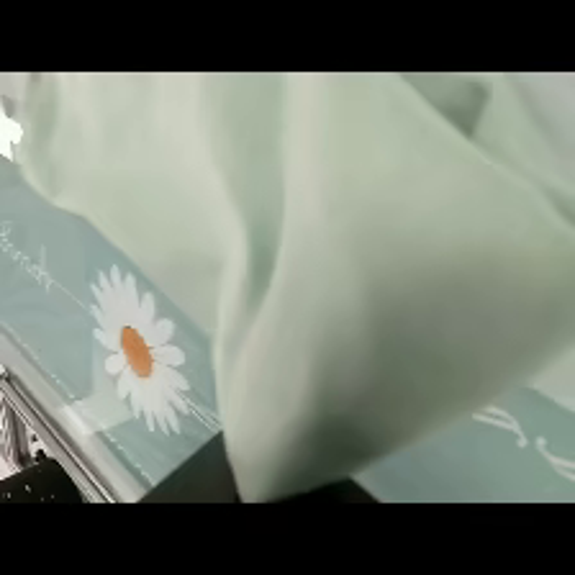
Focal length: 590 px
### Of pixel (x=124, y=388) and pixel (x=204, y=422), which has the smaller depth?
pixel (x=204, y=422)

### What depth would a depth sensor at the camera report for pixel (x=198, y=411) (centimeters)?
38.4

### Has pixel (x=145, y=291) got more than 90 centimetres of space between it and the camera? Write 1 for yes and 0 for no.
0

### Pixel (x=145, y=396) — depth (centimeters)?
44.1

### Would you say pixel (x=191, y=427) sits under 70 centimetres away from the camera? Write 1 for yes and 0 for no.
1

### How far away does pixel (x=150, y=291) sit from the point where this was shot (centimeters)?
37.8

